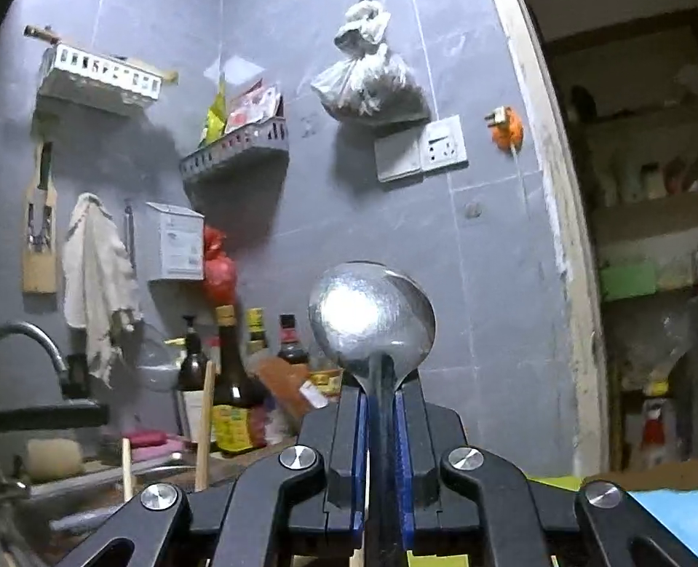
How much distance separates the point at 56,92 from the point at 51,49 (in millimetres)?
88

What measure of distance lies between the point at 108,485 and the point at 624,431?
1.757 m

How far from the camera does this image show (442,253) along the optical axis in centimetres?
74.7

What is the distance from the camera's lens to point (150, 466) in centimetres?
69.3

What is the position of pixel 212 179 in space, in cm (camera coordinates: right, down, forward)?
(-32.2, -24.1, 100.0)

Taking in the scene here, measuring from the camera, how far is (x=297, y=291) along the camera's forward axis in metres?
0.920

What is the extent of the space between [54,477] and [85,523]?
8.49 inches

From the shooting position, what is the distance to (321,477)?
7.7 cm

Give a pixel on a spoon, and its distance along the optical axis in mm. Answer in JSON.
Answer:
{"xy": [372, 321], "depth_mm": 128}

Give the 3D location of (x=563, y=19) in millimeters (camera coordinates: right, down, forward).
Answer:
(996, -1225, 1646)

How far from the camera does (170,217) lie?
863mm

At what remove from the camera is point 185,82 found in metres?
0.999

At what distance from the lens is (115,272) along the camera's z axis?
0.764 meters

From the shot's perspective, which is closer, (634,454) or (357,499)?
(357,499)

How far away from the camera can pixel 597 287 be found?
26.65 inches

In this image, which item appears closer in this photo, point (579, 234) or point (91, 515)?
point (91, 515)

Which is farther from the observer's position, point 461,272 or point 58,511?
point 461,272

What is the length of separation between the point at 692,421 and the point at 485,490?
5.261 ft
